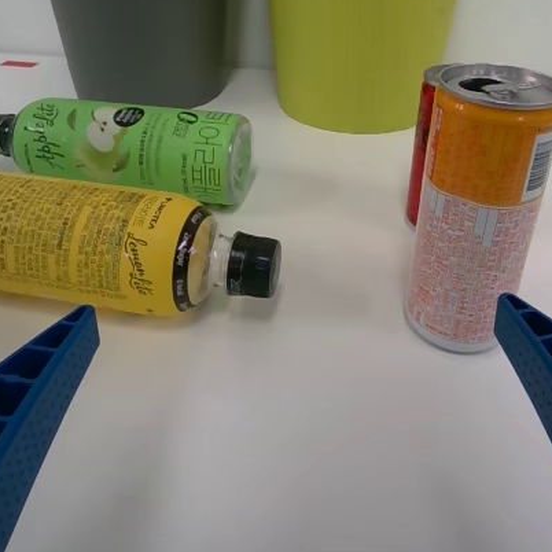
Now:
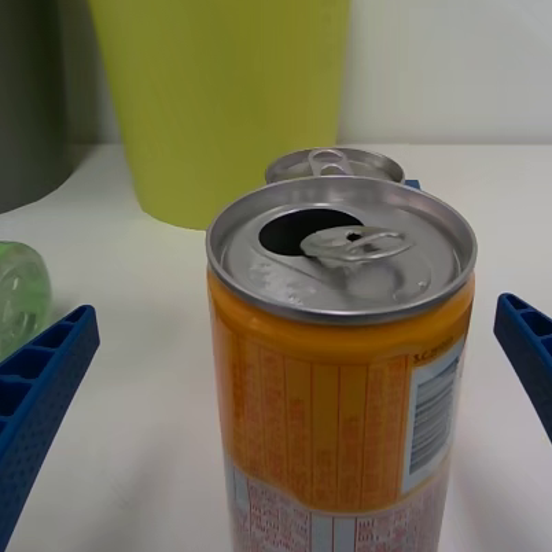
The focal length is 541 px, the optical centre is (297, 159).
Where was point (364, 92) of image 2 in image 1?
[458, 38]
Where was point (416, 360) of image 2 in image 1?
[538, 130]
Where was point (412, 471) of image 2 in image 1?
[527, 190]
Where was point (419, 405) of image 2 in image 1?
[536, 155]
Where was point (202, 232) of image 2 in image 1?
[336, 133]
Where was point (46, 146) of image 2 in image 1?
[212, 64]
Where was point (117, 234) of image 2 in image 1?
[273, 130]
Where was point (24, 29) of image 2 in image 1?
out of view
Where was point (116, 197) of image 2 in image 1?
[263, 106]
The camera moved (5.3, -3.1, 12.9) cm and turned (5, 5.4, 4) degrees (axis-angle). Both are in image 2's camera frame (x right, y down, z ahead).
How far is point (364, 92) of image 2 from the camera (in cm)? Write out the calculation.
Match in image 1: (458, 38)
Lens distortion: small
With the camera's turn undone = (458, 38) rotated by (-5, -5.4, -4) degrees = (395, 80)
Parallax in x = 395 - 364 = 31 px
Pixels from centre = 395 - 297 = 98 px
Depth = (focal length · move right - pixels from centre · move ahead) / parallax = (541 · 5.3 - 98 · 12.9) / 31 = (2867.3 - 1264.2) / 31 = 1603.1 / 31 = 51.7 cm
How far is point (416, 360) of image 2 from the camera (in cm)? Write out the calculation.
Match in image 1: (538, 130)
Lens distortion: small
With the camera's turn undone = (538, 130) rotated by (-5, -5.4, -4) degrees = (478, 163)
Parallax in y = 163 - 360 = -197 px
Pixels from centre = 163 - 159 = 4 px
Depth = (focal length · move down - pixels from centre · move ahead) / parallax = (541 · (-3.1) - 4 · 12.9) / (-197) = (-1677.1 - 51.6) / (-197) = -1728.7 / (-197) = 8.8 cm
